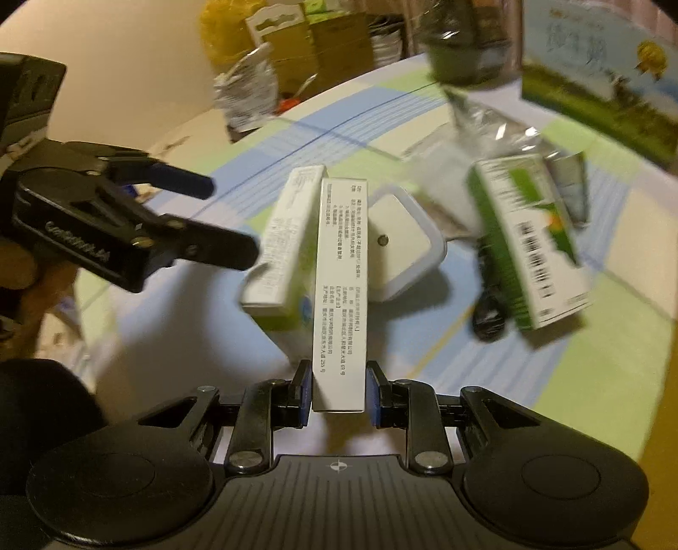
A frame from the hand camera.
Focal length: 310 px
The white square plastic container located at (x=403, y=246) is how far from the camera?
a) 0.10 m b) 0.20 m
b
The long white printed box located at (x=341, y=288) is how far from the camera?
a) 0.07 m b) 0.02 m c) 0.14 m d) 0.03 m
c
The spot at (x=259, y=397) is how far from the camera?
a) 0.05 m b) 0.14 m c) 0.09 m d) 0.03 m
c
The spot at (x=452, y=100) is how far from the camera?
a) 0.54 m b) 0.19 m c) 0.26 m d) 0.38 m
c
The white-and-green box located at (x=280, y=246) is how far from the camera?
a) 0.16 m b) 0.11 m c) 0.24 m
a
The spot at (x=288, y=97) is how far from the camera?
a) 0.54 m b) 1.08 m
b
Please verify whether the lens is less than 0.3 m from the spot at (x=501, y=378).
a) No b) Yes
b
